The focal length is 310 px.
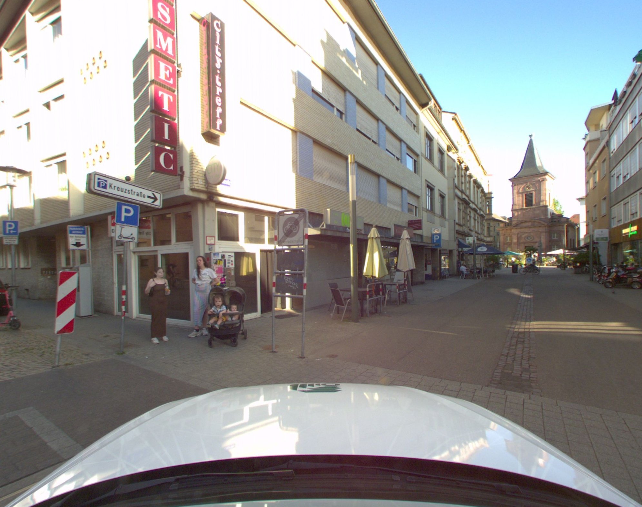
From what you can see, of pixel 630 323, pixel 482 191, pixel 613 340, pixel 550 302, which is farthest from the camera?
pixel 482 191

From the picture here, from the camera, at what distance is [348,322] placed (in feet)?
26.9

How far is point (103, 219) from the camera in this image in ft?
32.0

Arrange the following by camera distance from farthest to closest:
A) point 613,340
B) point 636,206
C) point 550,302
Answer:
point 636,206
point 550,302
point 613,340

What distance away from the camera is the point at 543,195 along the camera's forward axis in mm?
75863

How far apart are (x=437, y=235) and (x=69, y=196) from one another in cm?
2191

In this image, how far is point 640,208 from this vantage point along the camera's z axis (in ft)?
62.3

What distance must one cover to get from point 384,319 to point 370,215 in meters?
7.00

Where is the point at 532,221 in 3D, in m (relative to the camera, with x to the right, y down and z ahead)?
(50.43, -7.36, 77.16)

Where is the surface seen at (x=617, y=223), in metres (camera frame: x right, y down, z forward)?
(22.53, -2.20, 24.77)

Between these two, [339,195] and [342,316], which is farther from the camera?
[339,195]

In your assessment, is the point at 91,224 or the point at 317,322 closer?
the point at 317,322

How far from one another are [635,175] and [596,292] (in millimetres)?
10084

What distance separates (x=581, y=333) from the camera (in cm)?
682

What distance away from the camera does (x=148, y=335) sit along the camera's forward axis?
6.90m

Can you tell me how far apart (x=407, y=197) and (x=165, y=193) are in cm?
1542

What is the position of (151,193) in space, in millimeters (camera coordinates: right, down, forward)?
(-3503, -1219, 6373)

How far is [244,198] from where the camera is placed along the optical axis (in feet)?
26.7

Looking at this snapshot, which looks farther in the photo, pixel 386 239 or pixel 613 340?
pixel 386 239

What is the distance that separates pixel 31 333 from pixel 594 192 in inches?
1767

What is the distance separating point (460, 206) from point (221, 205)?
105ft

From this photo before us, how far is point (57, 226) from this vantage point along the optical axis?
11296 mm

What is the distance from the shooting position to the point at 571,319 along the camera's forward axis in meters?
8.61
